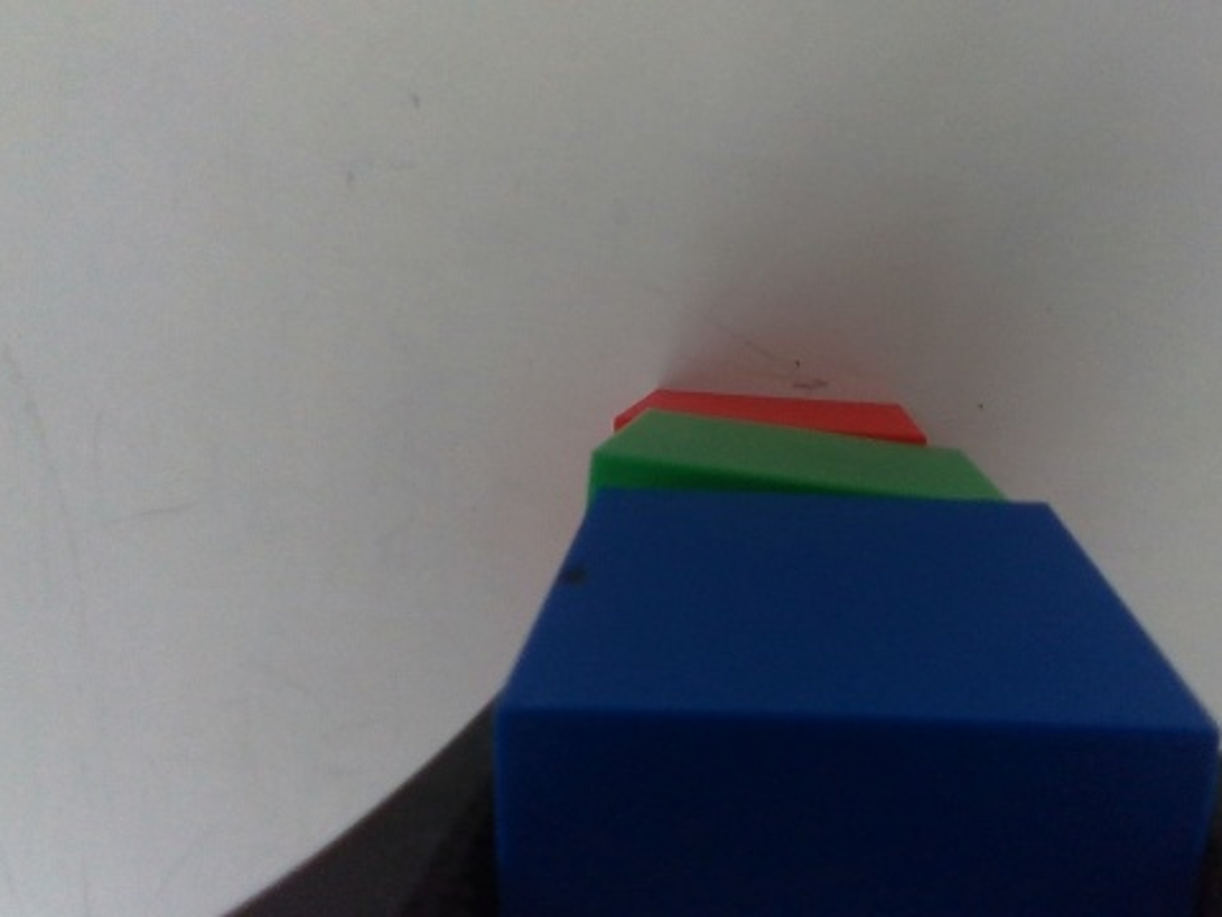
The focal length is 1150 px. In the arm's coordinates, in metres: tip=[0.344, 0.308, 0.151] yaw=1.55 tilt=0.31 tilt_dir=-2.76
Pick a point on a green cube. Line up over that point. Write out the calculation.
Green cube: pixel (793, 464)
Where the gripper would land: (818, 763)
Gap right in the image ~ -0.007 m
Gap up in the image ~ 0.028 m
Image right, in the arm's axes = (cos(yaw), sin(yaw)) = (cos(1.55), sin(1.55)) = (0.021, 1.000)
Image up, in the arm's axes = (-sin(yaw), cos(yaw)) = (-1.000, 0.021)
Move = gap right * image right + gap up * image up = -0.007 * (0.021, 1.000) + 0.028 * (-1.000, 0.021) = (-0.028, -0.006) m
Target = tip + move = (0.344, 0.308) + (-0.028, -0.006) = (0.316, 0.302) m
Length of the move = sqrt((-0.028)**2 + (-0.006)**2) = 0.029 m
Lined up before moving (within 0.02 m)? 0.029 >= 0.02, so no
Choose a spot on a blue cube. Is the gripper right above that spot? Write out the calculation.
Blue cube: pixel (846, 714)
Where the gripper would land: (818, 763)
Gap right in the image ~ 0.004 m
Gap up in the image ~ 0.014 m
Image right, in the arm's axes = (cos(yaw), sin(yaw)) = (cos(1.55), sin(1.55)) = (0.021, 1.000)
Image up, in the arm's axes = (-sin(yaw), cos(yaw)) = (-1.000, 0.021)
Move = gap right * image right + gap up * image up = 0.004 * (0.021, 1.000) + 0.014 * (-1.000, 0.021) = (-0.014, 0.004) m
Target = tip + move = (0.344, 0.308) + (-0.014, 0.004) = (0.330, 0.312) m
Length of the move = sqrt((-0.014)**2 + 0.004**2) = 0.015 m
Lined up (within 0.02 m)? 0.015 < 0.02, so yes
